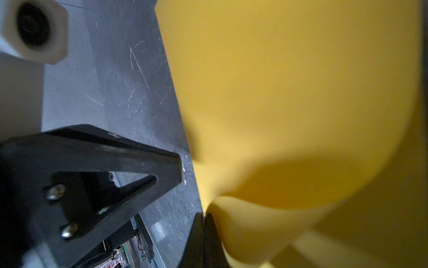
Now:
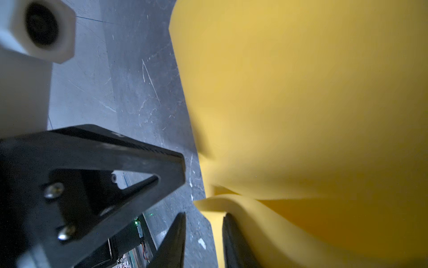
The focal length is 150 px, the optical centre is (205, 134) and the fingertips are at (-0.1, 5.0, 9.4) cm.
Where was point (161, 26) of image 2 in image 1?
[148, 9]
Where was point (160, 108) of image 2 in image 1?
[150, 96]
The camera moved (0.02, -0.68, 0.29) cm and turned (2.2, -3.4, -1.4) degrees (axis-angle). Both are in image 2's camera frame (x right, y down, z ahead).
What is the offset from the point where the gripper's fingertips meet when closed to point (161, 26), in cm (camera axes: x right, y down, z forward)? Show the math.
Match in image 1: (148, 9)
Lens distortion: small
Corrected for the turn = (148, 9) rotated by (-2.2, 3.4, 1.4) degrees = (162, 20)
Shift in y = 20 - 26 = -6 px, too small to triangulate
Depth ~ 12.6 cm
Right of the camera ~ -3.7 cm
Down from the camera ~ -8.5 cm
Offset = (right, down, depth) - fingertips = (-3.7, -8.5, 12.6) - (-0.1, 5.0, 9.4) = (-3.6, -13.5, 3.2) cm
Between the fingers? no
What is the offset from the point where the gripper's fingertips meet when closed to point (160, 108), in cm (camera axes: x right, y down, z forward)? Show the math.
Match in image 1: (150, 96)
Lens distortion: small
Corrected for the turn = (150, 96) rotated by (-2.2, 3.4, 1.4) degrees = (161, 102)
Shift in y = 102 - 108 = -6 px, too small to triangulate
Depth ~ 16.0 cm
Right of the camera ~ -4.7 cm
Down from the camera ~ -2.6 cm
Offset = (right, down, depth) - fingertips = (-4.7, -2.6, 16.0) - (-0.1, 5.0, 9.4) = (-4.6, -7.6, 6.6) cm
Between the fingers? no
